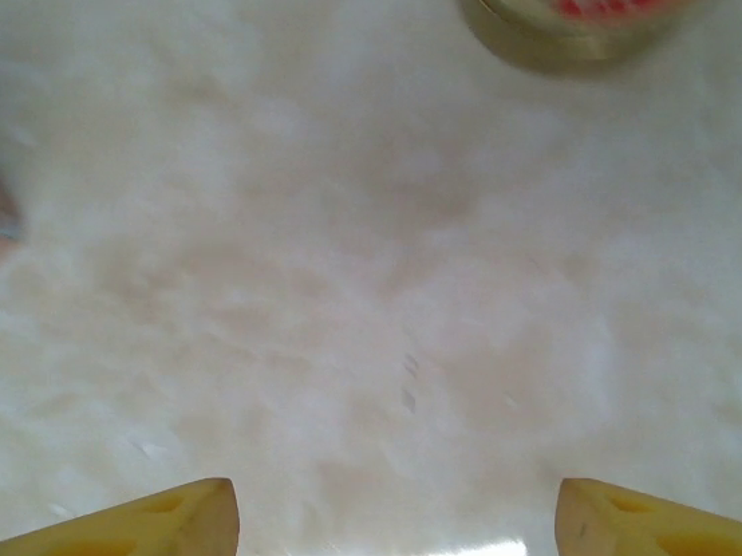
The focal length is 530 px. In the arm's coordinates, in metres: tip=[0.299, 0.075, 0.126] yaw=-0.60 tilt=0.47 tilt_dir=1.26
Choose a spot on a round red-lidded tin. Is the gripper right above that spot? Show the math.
Round red-lidded tin: at (568, 11)
Going straight down, the gripper lands at: (437, 393)
Error right in the picture ~ 0.044 m
Error up in the picture ~ 0.127 m
Picture right, in the arm's axes = (cos(yaw), sin(yaw)) = (cos(-0.60), sin(-0.60)) = (0.825, -0.565)
Picture up, in the arm's axes = (-sin(yaw), cos(yaw)) = (0.565, 0.825)
Move = error right * picture right + error up * picture up = 0.044 * (0.825, -0.565) + 0.127 * (0.565, 0.825) = (0.108, 0.080) m
New position = tip + move = (0.299, 0.075) + (0.108, 0.080) = (0.407, 0.155) m
Distance to move = sqrt(0.108**2 + 0.080**2) = 0.134 m
Lined up (within 0.02 m)? 0.134 >= 0.02, so no
